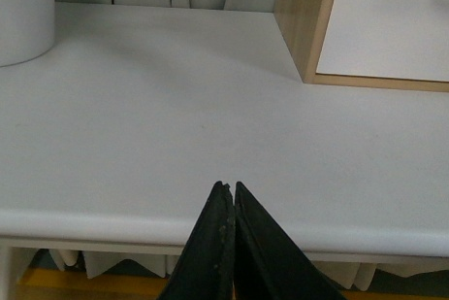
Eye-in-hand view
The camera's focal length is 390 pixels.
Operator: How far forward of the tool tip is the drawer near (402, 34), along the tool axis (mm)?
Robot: ~321 mm
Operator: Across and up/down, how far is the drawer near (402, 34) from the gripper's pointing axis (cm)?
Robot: 22.1 cm to the right and 5.7 cm down
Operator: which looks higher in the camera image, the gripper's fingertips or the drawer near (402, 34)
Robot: the drawer near (402, 34)
